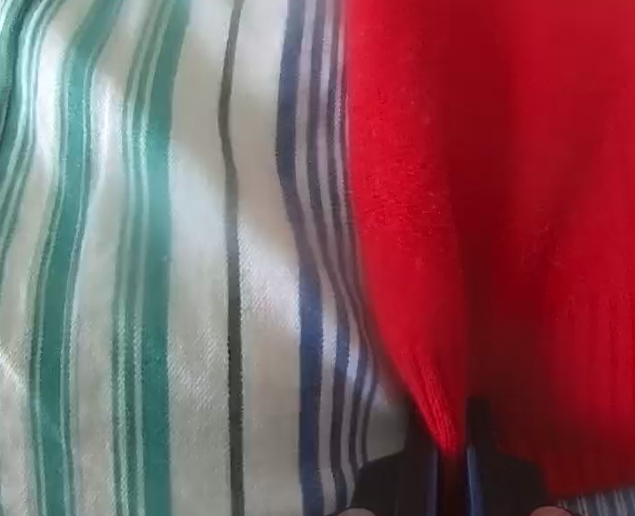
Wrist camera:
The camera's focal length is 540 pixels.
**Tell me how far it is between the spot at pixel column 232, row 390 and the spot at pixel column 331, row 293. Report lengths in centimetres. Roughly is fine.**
3

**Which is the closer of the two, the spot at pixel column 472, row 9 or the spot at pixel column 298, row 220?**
spot at pixel column 298, row 220

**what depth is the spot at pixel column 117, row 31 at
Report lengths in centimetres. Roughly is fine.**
13

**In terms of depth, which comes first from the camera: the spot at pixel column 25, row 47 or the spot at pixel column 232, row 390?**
spot at pixel column 232, row 390

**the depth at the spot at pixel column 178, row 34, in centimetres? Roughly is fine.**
13

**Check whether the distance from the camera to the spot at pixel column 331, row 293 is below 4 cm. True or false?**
false

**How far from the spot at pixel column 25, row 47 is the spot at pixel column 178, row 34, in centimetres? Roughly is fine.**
4

